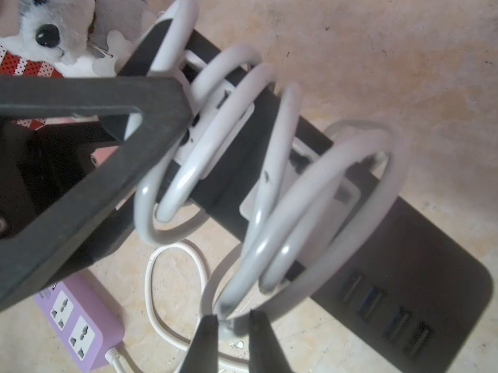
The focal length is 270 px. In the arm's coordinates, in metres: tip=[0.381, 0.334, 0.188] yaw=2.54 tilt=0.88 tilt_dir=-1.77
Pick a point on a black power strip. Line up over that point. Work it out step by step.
Black power strip: pixel (424, 280)
Spot straight below the gripper: (232, 337)
Gap right in the picture ≈ 0.065 m
Gap up in the picture ≈ 0.018 m
Picture right, in the arm's axes = (cos(yaw), sin(yaw)) = (cos(2.54), sin(2.54)) = (-0.824, 0.566)
Picture up, in the arm's axes = (-sin(yaw), cos(yaw)) = (-0.566, -0.824)
Move = gap right × picture right + gap up × picture up = 0.065 × (-0.824, 0.566) + 0.018 × (-0.566, -0.824) = (-0.064, 0.022) m
New position = tip + move = (0.381, 0.334) + (-0.064, 0.022) = (0.317, 0.356) m
Length of the move = √((-0.064)² + 0.022²) = 0.068 m
Lined up to begin with (within 0.02 m)? 0.068 ≥ 0.02, so no
